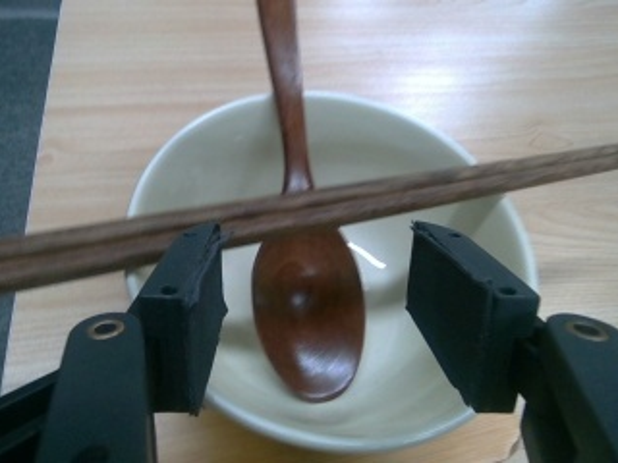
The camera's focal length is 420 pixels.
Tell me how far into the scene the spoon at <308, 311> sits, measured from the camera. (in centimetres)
Approx. 15.0 centimetres.
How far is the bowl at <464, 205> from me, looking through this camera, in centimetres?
Approx. 15.4 centimetres.
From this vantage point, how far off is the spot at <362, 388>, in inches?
Approx. 6.3 inches.
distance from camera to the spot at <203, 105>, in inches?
Approx. 9.6 inches.
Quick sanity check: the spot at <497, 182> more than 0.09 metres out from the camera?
Yes.
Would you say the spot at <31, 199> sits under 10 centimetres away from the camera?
No.
